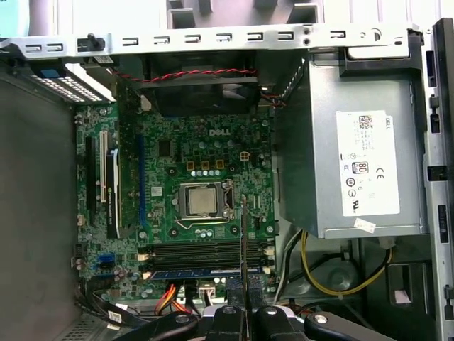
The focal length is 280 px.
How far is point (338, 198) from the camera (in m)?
0.207
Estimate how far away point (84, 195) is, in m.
0.347
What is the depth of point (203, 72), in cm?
20.7
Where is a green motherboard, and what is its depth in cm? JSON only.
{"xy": [188, 175], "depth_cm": 34.8}
